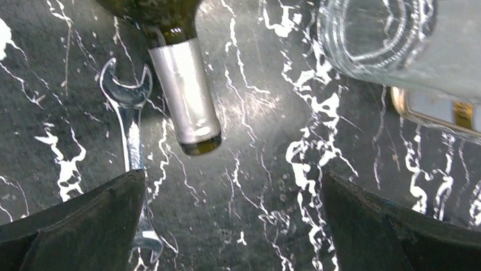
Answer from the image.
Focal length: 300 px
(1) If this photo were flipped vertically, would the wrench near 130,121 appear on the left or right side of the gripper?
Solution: left
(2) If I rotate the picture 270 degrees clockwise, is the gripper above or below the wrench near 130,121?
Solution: above
